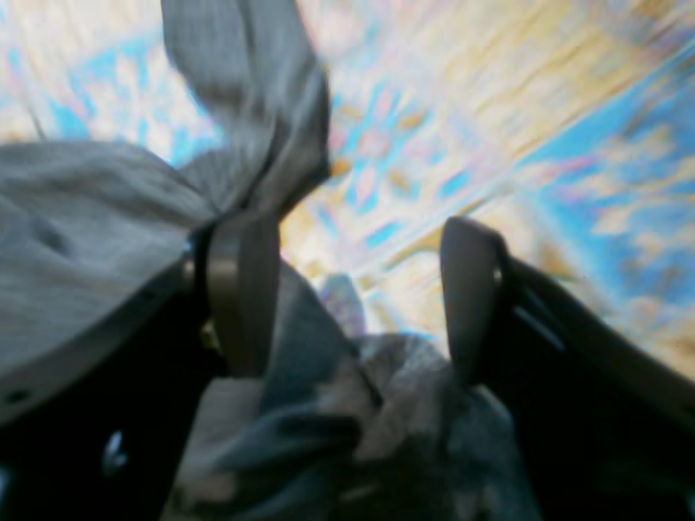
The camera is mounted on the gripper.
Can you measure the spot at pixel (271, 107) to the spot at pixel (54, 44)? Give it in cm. About 13.5 cm, straight-line.
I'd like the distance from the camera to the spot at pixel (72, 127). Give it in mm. 209 mm or so.
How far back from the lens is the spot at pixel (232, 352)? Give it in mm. Depth: 87 mm.
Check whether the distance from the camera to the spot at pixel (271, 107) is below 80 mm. Nope.
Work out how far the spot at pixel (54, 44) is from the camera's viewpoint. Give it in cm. It's 22.1 cm away.
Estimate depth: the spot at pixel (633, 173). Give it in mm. Around 176 mm.
